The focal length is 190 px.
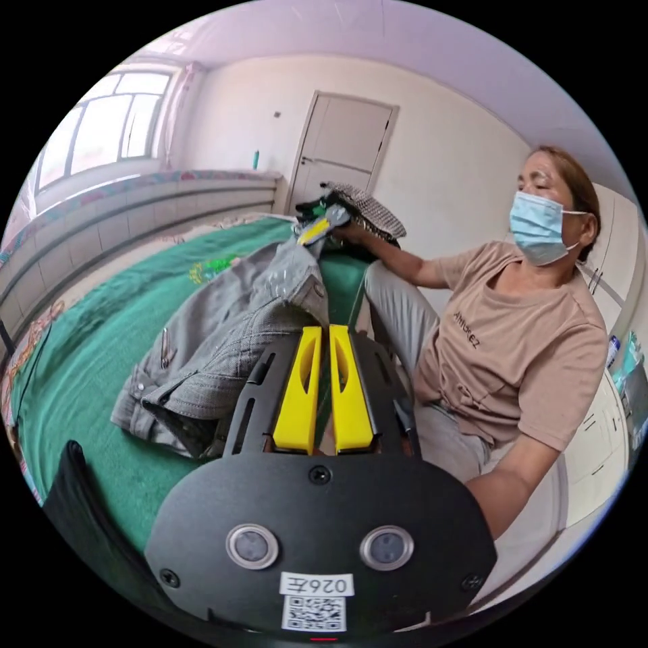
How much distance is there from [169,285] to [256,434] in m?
0.783

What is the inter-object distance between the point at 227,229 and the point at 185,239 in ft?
0.955

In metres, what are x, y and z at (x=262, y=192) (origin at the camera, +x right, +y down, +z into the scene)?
(-1.100, -2.416, 2.715)

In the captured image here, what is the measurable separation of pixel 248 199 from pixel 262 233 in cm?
208.0

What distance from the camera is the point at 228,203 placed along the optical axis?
2.096 m

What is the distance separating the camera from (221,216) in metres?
2.055

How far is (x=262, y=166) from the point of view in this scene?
275.6 centimetres

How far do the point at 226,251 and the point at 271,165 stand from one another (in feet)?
11.055

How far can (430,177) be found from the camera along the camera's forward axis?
2246 mm

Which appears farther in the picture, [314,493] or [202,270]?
[202,270]

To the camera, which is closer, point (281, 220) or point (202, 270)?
point (202, 270)

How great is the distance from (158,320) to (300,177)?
3.685 metres

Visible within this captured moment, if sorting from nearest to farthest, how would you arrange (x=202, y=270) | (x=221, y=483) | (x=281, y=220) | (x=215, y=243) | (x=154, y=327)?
1. (x=221, y=483)
2. (x=154, y=327)
3. (x=202, y=270)
4. (x=215, y=243)
5. (x=281, y=220)

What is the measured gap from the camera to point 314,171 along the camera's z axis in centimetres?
273.7

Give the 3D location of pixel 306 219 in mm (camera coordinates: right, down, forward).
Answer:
(-143, -805, 1250)

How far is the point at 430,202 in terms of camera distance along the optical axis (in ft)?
8.192

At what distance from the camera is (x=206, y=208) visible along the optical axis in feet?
5.819

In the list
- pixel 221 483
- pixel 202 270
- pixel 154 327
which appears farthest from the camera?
pixel 202 270

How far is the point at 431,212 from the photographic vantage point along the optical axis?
2592mm

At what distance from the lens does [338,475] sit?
47 mm

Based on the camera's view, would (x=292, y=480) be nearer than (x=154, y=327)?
Yes

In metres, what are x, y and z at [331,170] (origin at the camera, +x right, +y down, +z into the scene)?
(0.107, -2.829, 2.676)

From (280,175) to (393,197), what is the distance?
2.139 meters
